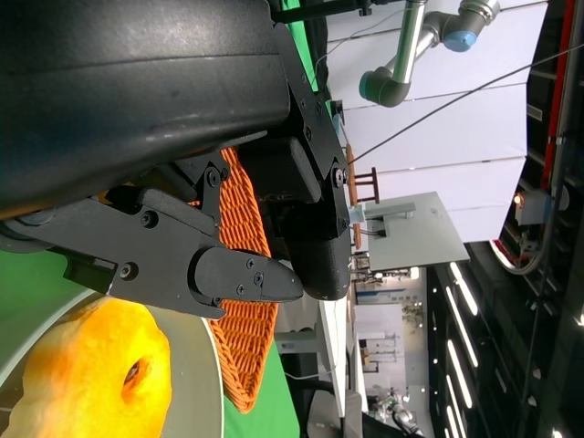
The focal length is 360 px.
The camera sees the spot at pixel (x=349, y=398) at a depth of 6 feet.
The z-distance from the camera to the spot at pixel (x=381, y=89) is 4 feet.
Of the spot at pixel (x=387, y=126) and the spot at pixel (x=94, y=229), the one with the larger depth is the spot at pixel (x=387, y=126).
